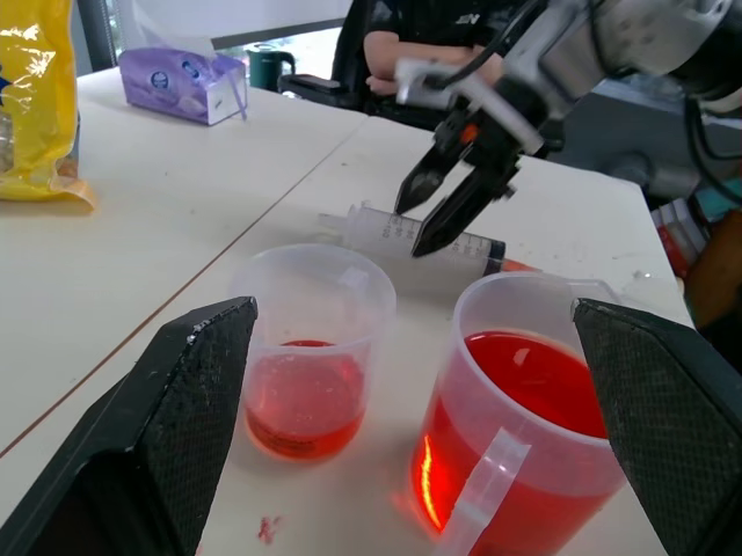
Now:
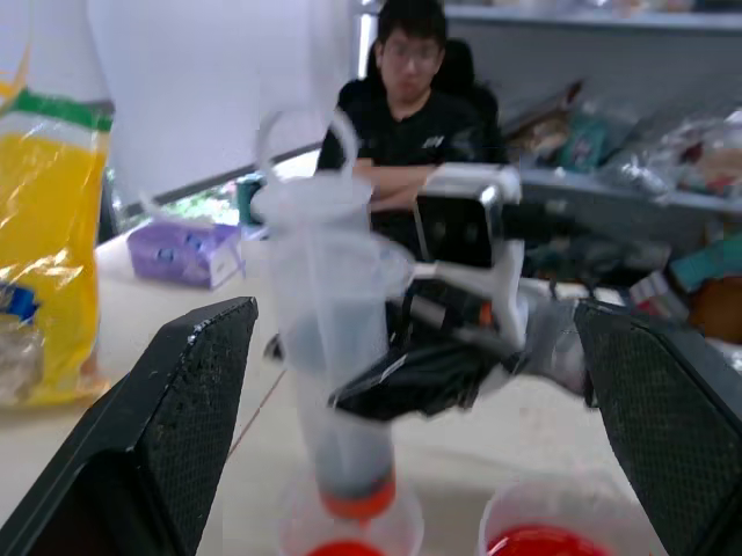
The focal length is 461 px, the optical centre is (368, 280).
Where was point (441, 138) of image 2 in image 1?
[476, 16]
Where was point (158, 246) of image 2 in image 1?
[152, 69]
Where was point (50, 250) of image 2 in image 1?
[18, 24]
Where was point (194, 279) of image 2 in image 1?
[189, 112]
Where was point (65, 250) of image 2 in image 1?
[35, 29]
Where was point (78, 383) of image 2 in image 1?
[53, 181]
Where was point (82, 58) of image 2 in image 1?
out of view
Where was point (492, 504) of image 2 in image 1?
[468, 291]
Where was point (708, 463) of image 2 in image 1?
on the gripper
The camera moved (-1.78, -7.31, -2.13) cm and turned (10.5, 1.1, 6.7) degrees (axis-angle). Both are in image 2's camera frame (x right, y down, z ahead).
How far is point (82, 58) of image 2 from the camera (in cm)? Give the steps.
Same point in image 1: out of view, so can't triangulate
Depth by eye ≈ 89.3 cm
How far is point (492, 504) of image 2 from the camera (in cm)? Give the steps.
Same point in image 1: (468, 291)
Lens distortion: small
Without the rotation = (468, 291) rotated by (-10.5, -1.1, -6.7) degrees = (466, 365)
Parallax in y = 365 - 504 = -139 px
Pixels from centre = 365 - 280 = 85 px
Depth = (focal length · move down - pixels from centre · move ahead) / parallax = (461 · (-7.31) - 85 · (-2.13)) / (-139) = (-3369.91 - (-181.05)) / (-139) = -3188.86 / (-139) = 22.9 cm
